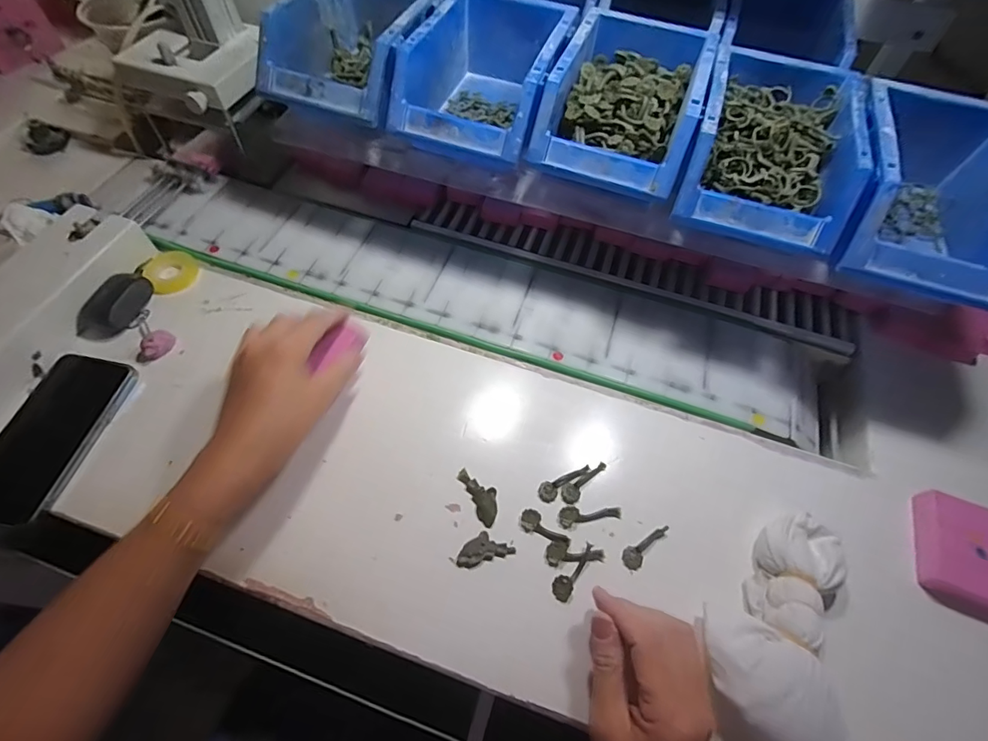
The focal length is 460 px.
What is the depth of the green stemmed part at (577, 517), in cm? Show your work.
Edges: (558, 520), (619, 507)
Physical size ≈ 5.2 cm
Size in pixels = sqrt((619 - 558)^2 + (520 - 507)^2) = 62 px
Depth = focal length * physical size / size in pixels = 460 * 5.2 / 62 = 38.6 cm
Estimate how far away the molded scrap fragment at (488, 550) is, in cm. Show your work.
Edges: (457, 566), (515, 547)
Physical size ≈ 4.7 cm
Size in pixels = sqrt((515 - 457)^2 + (566 - 547)^2) = 61 px
Depth = focal length * physical size / size in pixels = 460 * 4.7 / 61 = 35.4 cm
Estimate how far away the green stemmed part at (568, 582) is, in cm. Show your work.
Edges: (588, 542), (558, 601)
Physical size ≈ 5.0 cm
Size in pixels = sqrt((588 - 558)^2 + (601 - 542)^2) = 66 px
Depth = focal length * physical size / size in pixels = 460 * 5.0 / 66 = 34.8 cm
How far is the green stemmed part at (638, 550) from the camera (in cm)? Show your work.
Edges: (665, 525), (630, 570)
Physical size ≈ 4.6 cm
Size in pixels = sqrt((665 - 630)^2 + (570 - 525)^2) = 57 px
Depth = focal length * physical size / size in pixels = 460 * 4.6 / 57 = 37.1 cm
